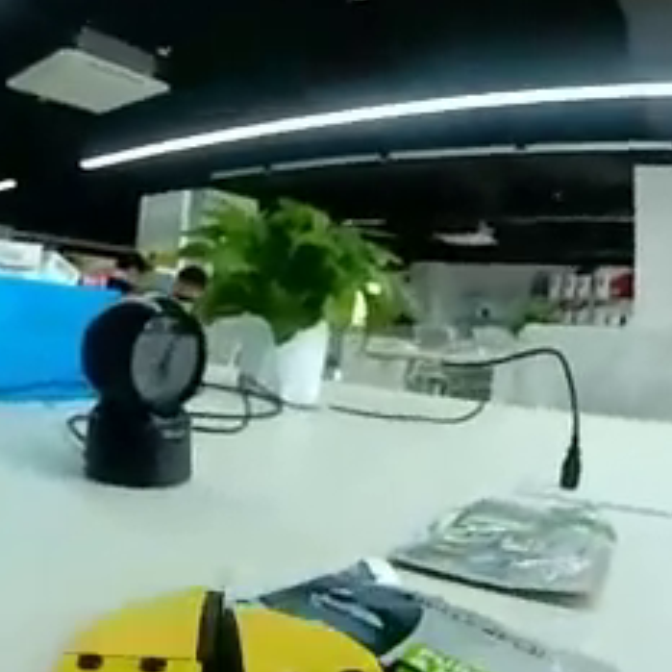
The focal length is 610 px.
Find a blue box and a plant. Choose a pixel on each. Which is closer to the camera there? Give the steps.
Blue box: pixel (12, 330), depth ~ 68.5 cm
Plant: pixel (292, 269), depth ~ 89.6 cm
Comparison: 68.5 < 89.6
Answer: blue box
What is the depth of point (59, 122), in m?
5.014
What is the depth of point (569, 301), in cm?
493.8
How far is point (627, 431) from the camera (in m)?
0.741
